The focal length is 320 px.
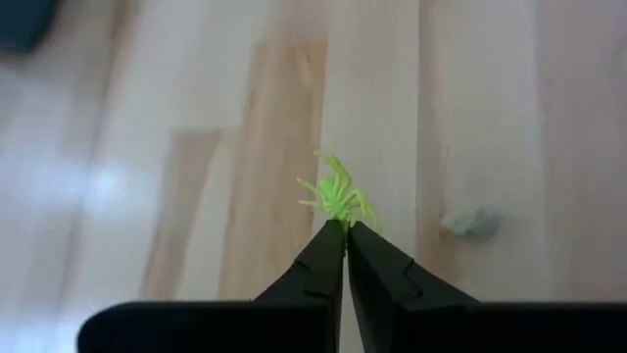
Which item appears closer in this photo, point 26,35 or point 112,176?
point 112,176

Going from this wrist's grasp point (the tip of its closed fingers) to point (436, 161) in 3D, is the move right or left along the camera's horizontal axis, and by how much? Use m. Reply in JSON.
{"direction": "right", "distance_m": 0.039}

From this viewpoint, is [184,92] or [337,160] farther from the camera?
[184,92]

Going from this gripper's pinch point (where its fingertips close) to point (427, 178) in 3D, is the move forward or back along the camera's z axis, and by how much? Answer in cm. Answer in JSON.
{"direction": "forward", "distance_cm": 2.1}

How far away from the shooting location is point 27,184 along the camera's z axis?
197 mm

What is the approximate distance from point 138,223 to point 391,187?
131mm

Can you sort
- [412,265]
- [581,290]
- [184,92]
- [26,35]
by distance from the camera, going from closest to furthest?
[412,265] → [581,290] → [184,92] → [26,35]

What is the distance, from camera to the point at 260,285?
141 mm

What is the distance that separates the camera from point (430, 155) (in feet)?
0.433

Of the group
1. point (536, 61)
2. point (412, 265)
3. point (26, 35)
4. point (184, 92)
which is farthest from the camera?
point (26, 35)

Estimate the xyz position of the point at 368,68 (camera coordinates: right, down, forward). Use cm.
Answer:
(2.5, -5.2, 14.8)

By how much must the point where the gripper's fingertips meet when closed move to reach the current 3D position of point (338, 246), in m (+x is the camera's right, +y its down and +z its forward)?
(-0.004, -0.001, -0.026)

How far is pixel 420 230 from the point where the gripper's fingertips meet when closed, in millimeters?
36

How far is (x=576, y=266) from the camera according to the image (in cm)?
11.0

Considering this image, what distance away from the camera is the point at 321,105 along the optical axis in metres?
0.151

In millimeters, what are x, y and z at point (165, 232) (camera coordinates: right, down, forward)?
(-77, 27, 161)

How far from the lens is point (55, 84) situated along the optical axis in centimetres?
21.0

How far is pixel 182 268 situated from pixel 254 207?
4.7 cm

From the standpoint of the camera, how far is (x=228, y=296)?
0.471ft

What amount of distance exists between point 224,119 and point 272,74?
0.034 m

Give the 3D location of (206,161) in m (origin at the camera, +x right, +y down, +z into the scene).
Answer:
(-0.056, -0.009, 0.163)

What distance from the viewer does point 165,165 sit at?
0.557 ft

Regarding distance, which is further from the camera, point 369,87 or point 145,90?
point 145,90

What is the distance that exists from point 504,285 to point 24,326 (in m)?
0.241

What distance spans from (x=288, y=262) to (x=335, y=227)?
0.050 meters

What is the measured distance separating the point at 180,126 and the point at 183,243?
0.064 meters

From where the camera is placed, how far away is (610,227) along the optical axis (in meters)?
0.109
